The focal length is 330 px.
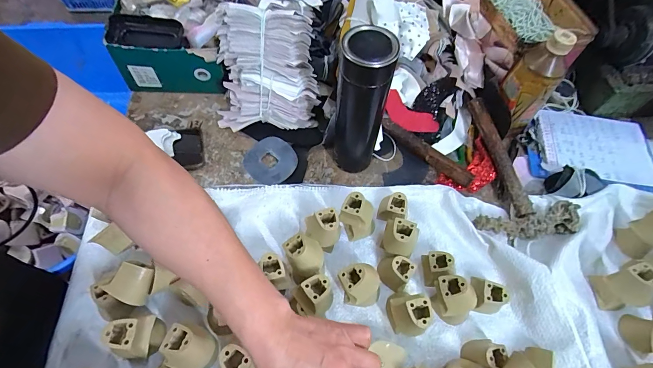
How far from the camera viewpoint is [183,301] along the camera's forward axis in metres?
0.420

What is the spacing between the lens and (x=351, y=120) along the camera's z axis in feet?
1.508

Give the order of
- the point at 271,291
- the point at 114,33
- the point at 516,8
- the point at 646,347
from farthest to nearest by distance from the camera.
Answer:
the point at 516,8 → the point at 114,33 → the point at 646,347 → the point at 271,291

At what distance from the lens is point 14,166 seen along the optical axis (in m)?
0.218

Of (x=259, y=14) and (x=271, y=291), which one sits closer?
(x=271, y=291)

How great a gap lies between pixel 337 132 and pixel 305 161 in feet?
0.239

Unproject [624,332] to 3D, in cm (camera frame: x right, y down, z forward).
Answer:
(39.0, 19.4, 43.1)

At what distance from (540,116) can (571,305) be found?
13.26 inches

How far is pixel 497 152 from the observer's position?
0.522m

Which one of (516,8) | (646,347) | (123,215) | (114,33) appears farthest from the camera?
(516,8)

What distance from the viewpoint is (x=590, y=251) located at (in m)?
0.477

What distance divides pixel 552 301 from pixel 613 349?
0.113 meters

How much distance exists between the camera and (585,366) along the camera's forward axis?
38.6 centimetres

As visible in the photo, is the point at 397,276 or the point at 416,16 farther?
the point at 416,16

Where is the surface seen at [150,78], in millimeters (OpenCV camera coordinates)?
(-296, -177, 567)

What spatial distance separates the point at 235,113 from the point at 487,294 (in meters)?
0.455

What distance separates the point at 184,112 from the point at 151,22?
14.5cm

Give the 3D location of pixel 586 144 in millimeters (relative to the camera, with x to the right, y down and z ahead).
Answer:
(458, -70, 582)

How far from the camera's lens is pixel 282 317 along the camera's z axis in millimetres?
299

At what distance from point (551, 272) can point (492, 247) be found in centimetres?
7.3

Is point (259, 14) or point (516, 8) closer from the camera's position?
point (259, 14)

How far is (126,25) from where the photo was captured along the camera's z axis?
53.6 centimetres

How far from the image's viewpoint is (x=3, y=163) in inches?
8.42
